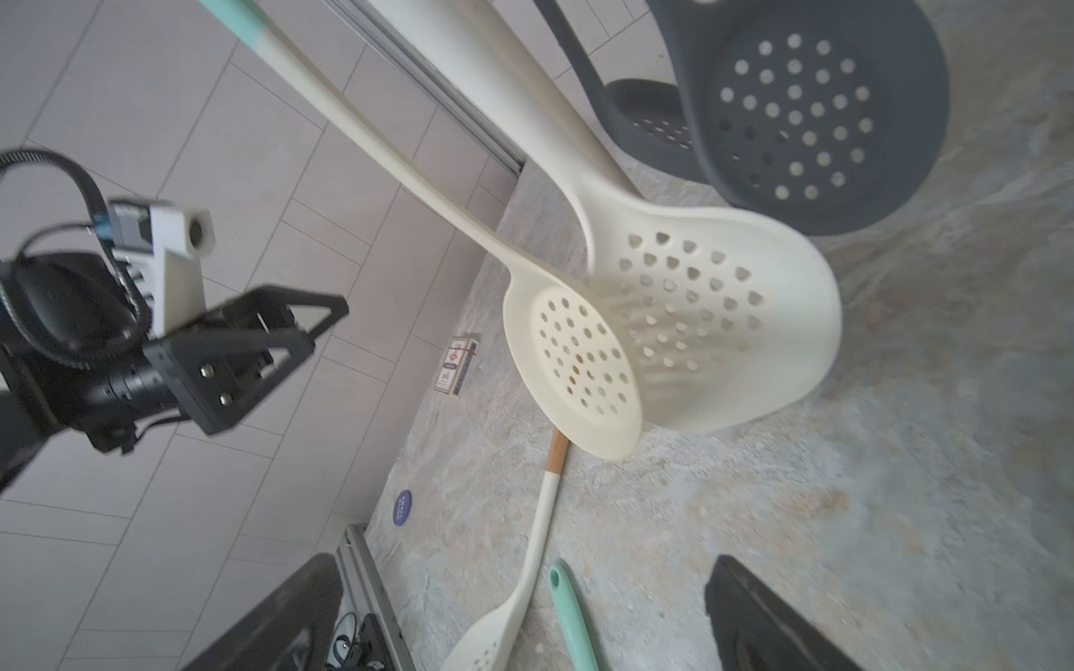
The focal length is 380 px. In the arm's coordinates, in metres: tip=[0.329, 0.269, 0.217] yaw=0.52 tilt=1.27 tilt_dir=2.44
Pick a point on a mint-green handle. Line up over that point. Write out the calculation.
Mint-green handle: pixel (568, 611)
Where the gripper would land: (797, 625)
Gap right in the image ≈ -0.156 m
Gap up in the image ≈ 0.014 m
Image right, in the arm's axes = (cos(yaw), sin(yaw)) = (cos(0.52), sin(0.52)) = (0.868, 0.497)
Image up, in the arm's axes = (-sin(yaw), cos(yaw)) = (-0.497, 0.868)
Move = gap right * image right + gap up * image up = -0.156 * (0.868, 0.497) + 0.014 * (-0.497, 0.868) = (-0.142, -0.065) m
Goal = tip + move = (0.329, 0.269) + (-0.142, -0.065) = (0.187, 0.204) m
Length of the move = sqrt((-0.142)^2 + (-0.065)^2) = 0.156 m
Lined up before moving (within 0.02 m)? 0.156 >= 0.02, so no
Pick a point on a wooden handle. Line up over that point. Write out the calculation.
Wooden handle: pixel (557, 453)
Where the gripper would land: (797, 625)
Gap right in the image ≈ -0.153 m
Gap up in the image ≈ 0.136 m
Image right, in the arm's axes = (cos(yaw), sin(yaw)) = (cos(0.52), sin(0.52)) = (0.868, 0.497)
Image up, in the arm's axes = (-sin(yaw), cos(yaw)) = (-0.497, 0.868)
Move = gap right * image right + gap up * image up = -0.153 * (0.868, 0.497) + 0.136 * (-0.497, 0.868) = (-0.200, 0.042) m
Goal = tip + move = (0.329, 0.269) + (-0.200, 0.042) = (0.129, 0.311) m
Length of the move = sqrt((-0.200)^2 + 0.042^2) = 0.204 m
Lined up before moving (within 0.02 m)? 0.204 >= 0.02, so no
